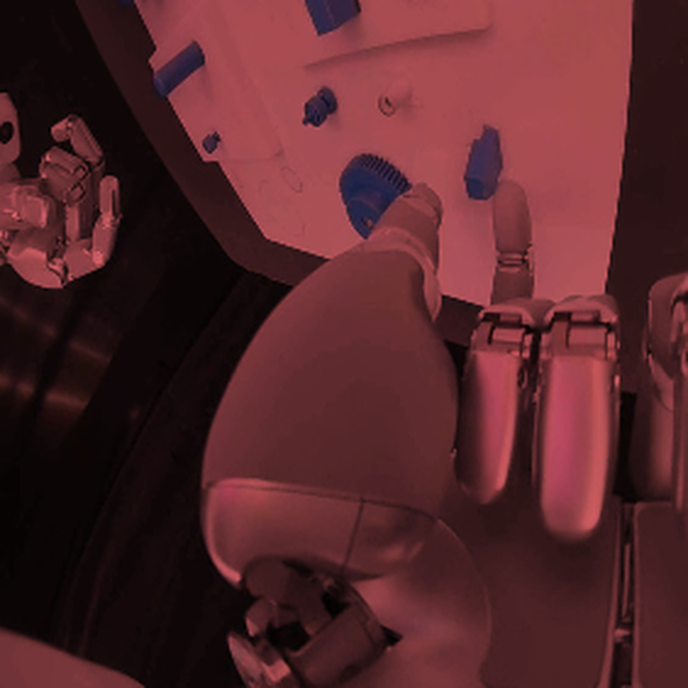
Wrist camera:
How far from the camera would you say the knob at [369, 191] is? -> 0.188 m
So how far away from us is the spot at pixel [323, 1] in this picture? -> 0.100 m
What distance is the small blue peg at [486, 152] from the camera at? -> 0.118 m
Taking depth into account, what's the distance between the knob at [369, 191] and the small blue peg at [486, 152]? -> 0.084 m
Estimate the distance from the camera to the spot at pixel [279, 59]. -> 0.173 m
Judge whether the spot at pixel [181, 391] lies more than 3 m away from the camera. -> nope
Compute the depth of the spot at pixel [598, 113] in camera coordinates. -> 0.082 m
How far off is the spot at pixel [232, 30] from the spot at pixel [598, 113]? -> 0.222 m
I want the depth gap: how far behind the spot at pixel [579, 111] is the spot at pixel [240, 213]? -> 0.338 m
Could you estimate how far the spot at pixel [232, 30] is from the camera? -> 0.178 m
